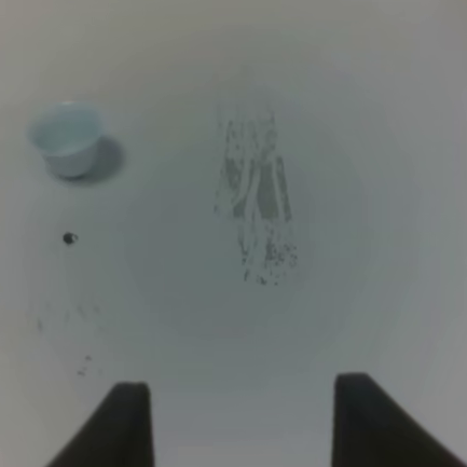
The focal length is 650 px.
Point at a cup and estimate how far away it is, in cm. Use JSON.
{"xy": [65, 133], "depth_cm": 48.9}
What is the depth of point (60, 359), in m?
0.398
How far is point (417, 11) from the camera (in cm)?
63.7
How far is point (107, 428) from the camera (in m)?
0.097
